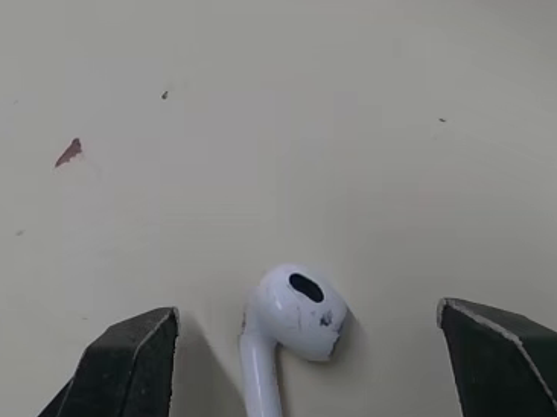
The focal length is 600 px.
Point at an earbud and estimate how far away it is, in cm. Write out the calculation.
Position in the image: (288, 329)
Edges: (247, 414), (316, 275)
Span in pixels = √((316 − 247)² + (414 − 275)²) = 155 px
Real span ≈ 2.6 cm
Distance = focal length × real span / span in pixels = 600 × 2.6 / 155 = 10.1 cm
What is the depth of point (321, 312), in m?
0.10
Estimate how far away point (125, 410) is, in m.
0.07
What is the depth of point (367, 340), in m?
0.10
